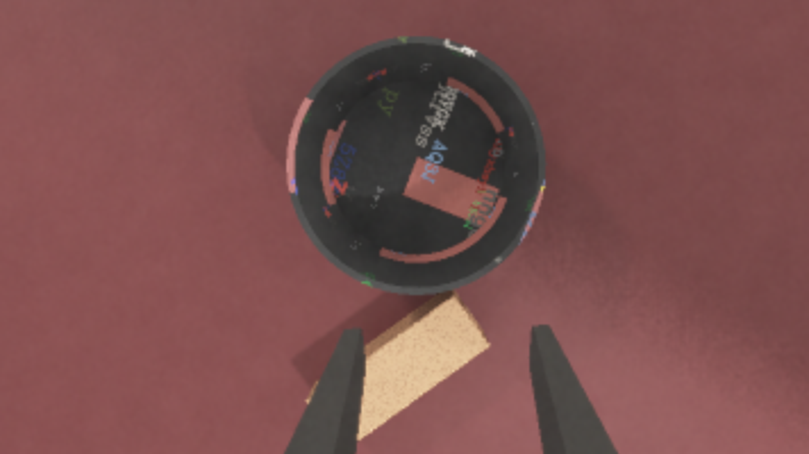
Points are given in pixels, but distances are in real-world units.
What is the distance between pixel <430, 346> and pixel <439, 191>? 3.3 inches
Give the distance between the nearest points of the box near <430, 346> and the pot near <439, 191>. 0.5 inches
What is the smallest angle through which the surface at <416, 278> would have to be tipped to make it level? 85 deg
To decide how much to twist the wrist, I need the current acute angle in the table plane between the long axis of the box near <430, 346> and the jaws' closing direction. 34 deg
